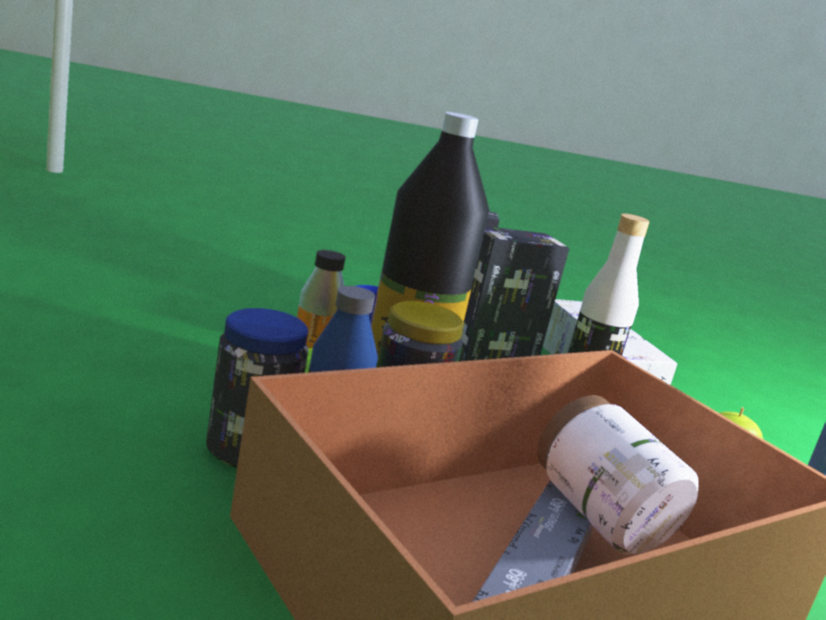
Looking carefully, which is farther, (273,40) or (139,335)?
(273,40)

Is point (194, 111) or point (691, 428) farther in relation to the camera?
point (194, 111)

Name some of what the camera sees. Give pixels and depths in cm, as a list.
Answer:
- box [512, 294]: 95.3 cm

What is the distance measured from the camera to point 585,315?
36.00 inches

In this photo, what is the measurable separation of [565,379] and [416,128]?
2.483 m

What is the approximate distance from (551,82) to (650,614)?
119.86 inches

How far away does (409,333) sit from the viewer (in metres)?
0.688

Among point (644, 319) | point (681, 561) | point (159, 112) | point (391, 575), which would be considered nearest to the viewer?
point (391, 575)

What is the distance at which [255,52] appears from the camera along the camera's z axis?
10.050 ft

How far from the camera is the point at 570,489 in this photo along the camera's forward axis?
0.645 meters

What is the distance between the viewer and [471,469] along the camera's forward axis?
2.482ft

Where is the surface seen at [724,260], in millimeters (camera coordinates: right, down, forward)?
(740, -118, 1948)

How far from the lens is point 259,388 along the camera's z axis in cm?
58.1

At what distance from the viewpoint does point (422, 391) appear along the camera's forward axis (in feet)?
2.244

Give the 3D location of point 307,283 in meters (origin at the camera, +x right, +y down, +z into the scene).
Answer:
(-0.108, -0.027, 0.838)

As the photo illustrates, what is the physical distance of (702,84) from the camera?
3.433 meters

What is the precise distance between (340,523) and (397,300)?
0.998ft

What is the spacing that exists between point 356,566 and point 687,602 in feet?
0.715
